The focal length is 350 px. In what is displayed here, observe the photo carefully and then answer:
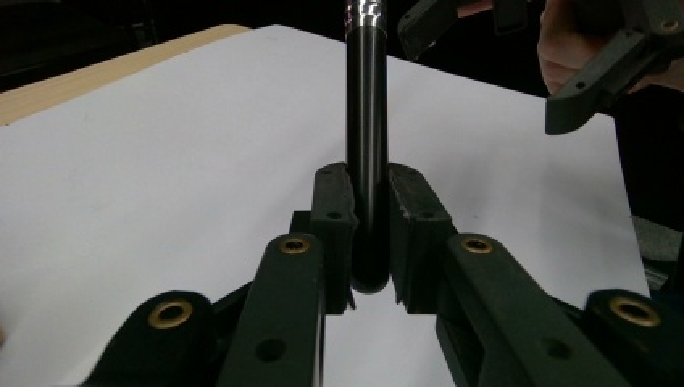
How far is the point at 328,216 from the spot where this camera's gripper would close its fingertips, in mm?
33

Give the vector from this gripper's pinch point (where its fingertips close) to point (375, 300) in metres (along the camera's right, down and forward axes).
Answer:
(0.010, 0.057, 0.092)

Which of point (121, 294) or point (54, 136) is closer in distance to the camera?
point (121, 294)

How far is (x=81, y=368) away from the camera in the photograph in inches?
6.19

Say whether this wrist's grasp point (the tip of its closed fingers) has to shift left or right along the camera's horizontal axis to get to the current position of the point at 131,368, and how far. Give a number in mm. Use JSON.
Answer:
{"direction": "left", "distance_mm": 39}

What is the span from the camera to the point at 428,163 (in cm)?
32.1

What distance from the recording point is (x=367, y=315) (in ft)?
0.645

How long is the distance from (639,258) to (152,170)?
1.230ft

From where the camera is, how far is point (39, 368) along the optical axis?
0.155 metres

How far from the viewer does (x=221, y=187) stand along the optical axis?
26.1 centimetres

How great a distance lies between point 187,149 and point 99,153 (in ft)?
0.213

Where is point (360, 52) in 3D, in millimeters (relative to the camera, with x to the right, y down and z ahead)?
(6, -40, 98)

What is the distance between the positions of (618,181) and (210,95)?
1.378 ft

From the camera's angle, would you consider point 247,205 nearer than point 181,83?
Yes

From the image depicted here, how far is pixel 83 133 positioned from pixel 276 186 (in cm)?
17.3

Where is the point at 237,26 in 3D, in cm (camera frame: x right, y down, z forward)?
(-17.5, -28.5, 59.5)

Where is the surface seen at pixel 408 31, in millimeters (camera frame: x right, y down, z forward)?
(39, -92, 199)

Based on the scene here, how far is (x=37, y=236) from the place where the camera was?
207 mm

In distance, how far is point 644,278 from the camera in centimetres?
24.7

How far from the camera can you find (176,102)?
0.346 m

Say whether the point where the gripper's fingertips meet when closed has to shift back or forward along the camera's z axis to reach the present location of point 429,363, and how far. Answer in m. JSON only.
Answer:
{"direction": "forward", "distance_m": 0.067}

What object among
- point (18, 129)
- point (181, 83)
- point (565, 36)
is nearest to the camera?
point (565, 36)

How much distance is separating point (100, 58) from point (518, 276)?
4.077 ft

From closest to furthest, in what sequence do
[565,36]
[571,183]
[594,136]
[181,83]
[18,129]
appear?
1. [565,36]
2. [18,129]
3. [571,183]
4. [181,83]
5. [594,136]

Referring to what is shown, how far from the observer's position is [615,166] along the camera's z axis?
361 millimetres

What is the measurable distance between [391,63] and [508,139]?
0.211 m
